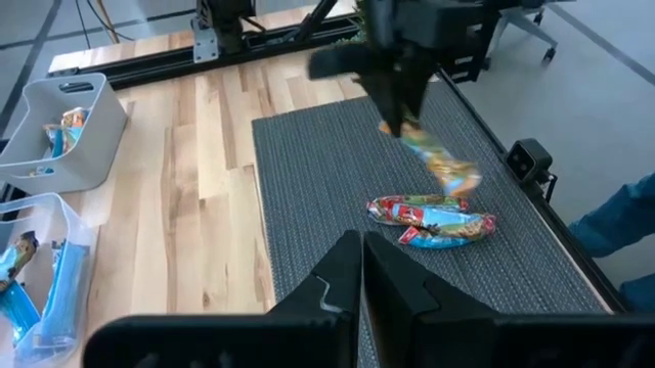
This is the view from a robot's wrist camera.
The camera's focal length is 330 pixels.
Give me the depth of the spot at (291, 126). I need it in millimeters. 567mm
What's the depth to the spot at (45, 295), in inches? 16.4in
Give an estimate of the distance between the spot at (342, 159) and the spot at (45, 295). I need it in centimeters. 43.2cm
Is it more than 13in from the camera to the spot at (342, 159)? Yep
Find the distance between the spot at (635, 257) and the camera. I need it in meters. 1.224m
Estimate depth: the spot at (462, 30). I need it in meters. 0.287m
